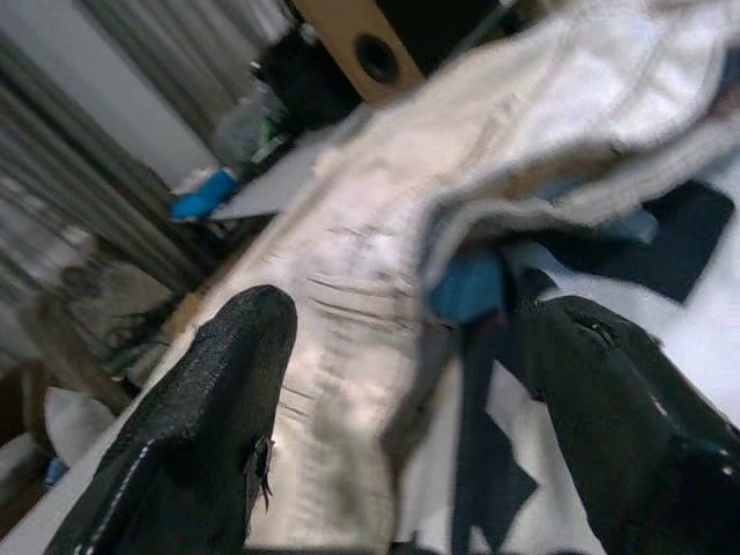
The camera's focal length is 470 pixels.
[request] From the camera, how far is the surface at 665,29 in cm?
[reply] ~19.6 cm
[request] Not the pixel distance, the real one: how far is the surface at 341,326 from the surface at 663,257 in cm?
[reply] ~11.3 cm
[request] What's the camera depth reading for the surface at 341,326 in cm?
[reply] ~16.1 cm
[request] How far is the surface at 717,206 from me, looking through this camera in cm?
[reply] ~16.5 cm
[request] Estimate the real-world distance between the surface at 387,352 and the surface at 644,220. Answer in cm.
[reply] ~11.0 cm
[request] Checking: how far is the surface at 387,352 from my camera right now in cm?
[reply] ~14.7 cm
